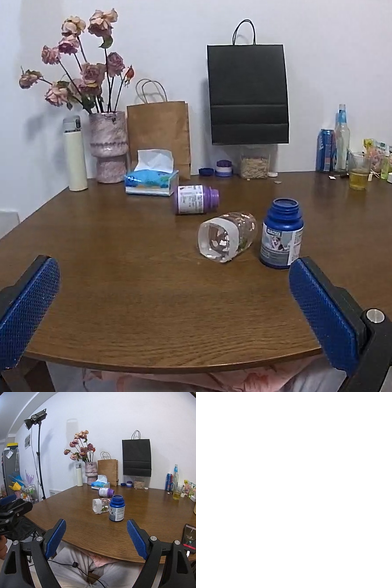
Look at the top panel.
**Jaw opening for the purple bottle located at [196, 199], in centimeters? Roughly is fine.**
I'd say 6 cm.

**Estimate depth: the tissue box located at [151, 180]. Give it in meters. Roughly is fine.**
Close to 0.74 m.

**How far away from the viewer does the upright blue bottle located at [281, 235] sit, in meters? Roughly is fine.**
I'd say 0.36 m.

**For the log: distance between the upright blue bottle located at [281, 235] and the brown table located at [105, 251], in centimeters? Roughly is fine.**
30 cm

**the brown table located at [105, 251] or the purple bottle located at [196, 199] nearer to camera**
The brown table, by the look of it.

